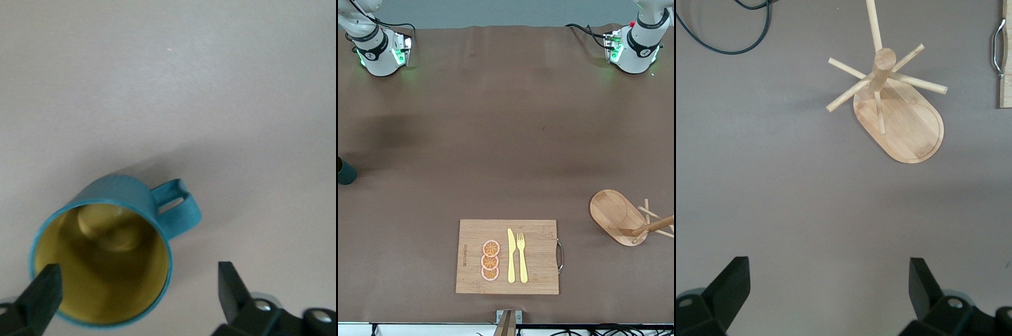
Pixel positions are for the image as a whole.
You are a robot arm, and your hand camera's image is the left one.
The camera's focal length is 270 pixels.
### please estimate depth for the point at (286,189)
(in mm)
252 mm.

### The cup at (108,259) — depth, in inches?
9.1 in.

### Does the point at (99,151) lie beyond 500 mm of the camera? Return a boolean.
False

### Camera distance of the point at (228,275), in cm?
13.2 cm.

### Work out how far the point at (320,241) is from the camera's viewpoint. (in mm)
262 mm.

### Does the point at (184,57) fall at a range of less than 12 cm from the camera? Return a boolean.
False

